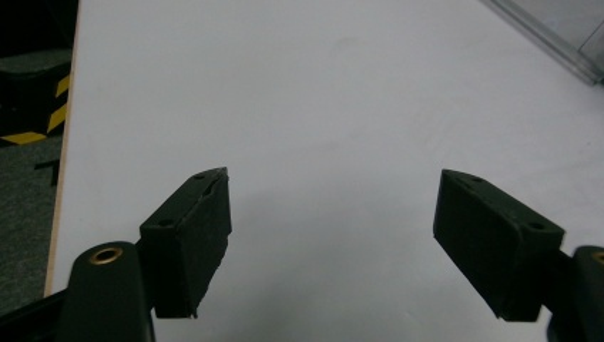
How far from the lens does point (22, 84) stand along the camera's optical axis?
3.410 feet

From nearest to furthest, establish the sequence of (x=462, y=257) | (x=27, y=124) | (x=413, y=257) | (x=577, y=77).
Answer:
(x=462, y=257) < (x=413, y=257) < (x=577, y=77) < (x=27, y=124)

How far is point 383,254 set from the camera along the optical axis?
13.7 centimetres

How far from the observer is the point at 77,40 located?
0.22 metres

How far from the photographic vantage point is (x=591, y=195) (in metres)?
0.16

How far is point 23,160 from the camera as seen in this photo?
893 mm

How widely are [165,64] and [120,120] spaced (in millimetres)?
52

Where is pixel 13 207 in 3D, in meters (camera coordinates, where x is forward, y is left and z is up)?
(0.809, 0.761, -0.095)

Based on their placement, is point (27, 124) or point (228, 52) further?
point (27, 124)

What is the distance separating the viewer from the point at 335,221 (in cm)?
14.5

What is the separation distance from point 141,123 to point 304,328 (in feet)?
0.46

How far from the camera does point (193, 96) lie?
189mm

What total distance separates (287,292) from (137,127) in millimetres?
124

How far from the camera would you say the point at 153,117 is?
0.18 m

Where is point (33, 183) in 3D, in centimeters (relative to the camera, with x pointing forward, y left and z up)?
(85.2, 74.7, -3.3)

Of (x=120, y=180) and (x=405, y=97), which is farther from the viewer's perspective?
(x=405, y=97)

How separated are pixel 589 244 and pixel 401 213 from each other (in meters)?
0.09
